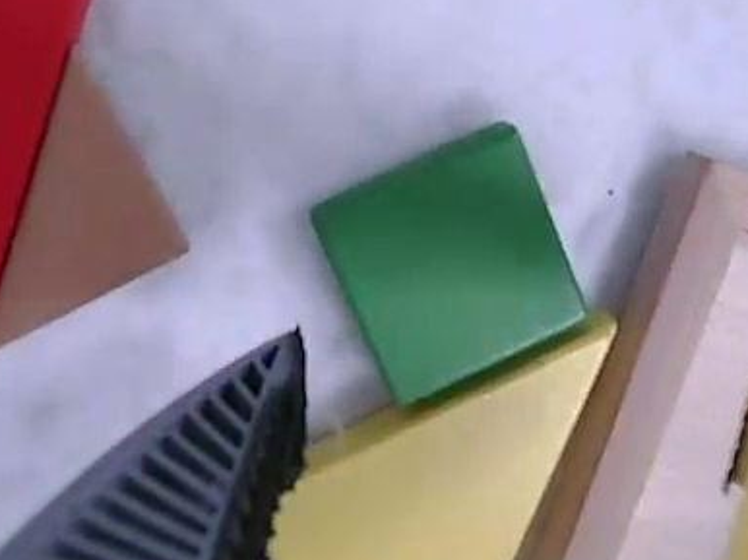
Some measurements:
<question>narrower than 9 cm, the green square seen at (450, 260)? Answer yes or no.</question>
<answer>Yes</answer>
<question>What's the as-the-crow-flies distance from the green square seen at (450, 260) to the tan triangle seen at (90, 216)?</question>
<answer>5 cm</answer>
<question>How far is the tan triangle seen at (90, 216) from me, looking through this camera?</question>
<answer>13 cm</answer>
